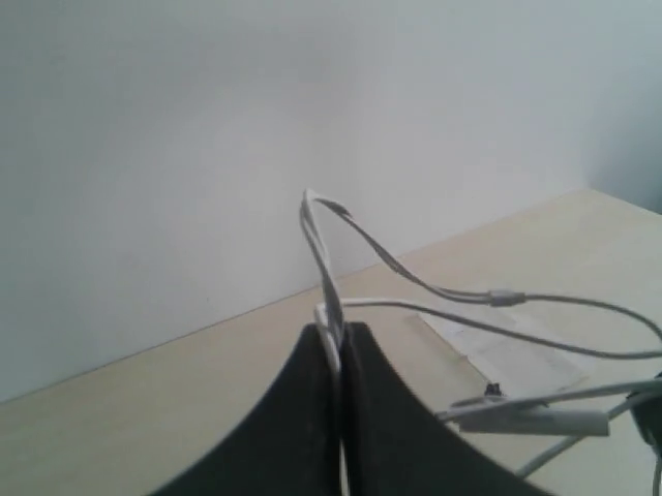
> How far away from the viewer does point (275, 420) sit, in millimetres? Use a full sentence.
Relative to the camera, point (275, 420) sits at a depth of 77 millimetres.
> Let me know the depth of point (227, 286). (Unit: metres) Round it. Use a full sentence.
From the lens, point (227, 286) is about 0.66 metres away.
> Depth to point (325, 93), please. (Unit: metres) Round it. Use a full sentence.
The z-distance from the camera to point (325, 93) is 0.61 metres.
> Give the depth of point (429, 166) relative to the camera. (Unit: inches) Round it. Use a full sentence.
In this image, the depth of point (429, 166) is roughly 30 inches.
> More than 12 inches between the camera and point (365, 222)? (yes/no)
yes
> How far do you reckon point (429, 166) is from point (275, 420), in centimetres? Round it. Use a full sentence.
The 3D distance between point (429, 166) and point (275, 420) comes to 71 centimetres.
